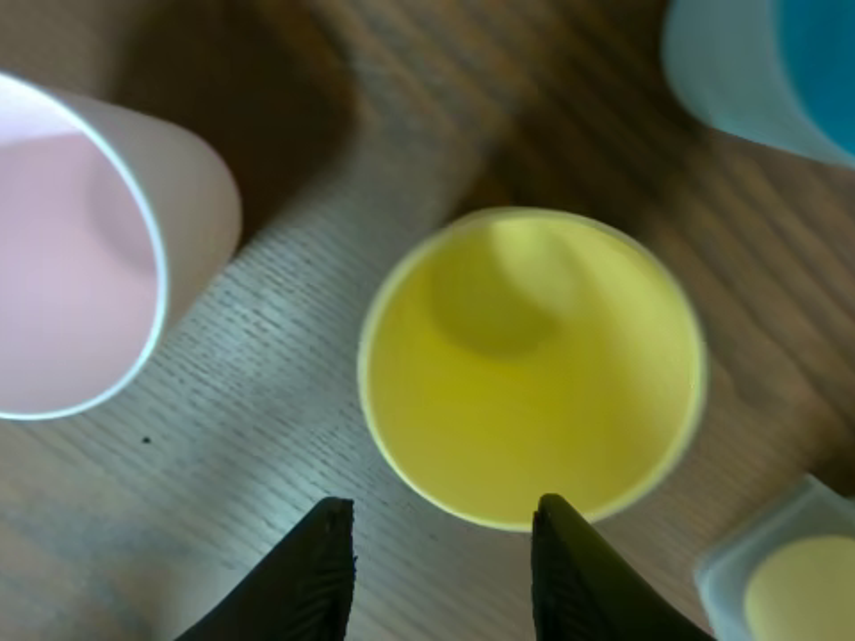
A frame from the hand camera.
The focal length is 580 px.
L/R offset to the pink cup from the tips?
Left 11.8 centimeters.
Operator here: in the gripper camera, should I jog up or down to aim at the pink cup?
Up.
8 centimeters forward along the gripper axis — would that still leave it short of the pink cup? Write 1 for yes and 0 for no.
1
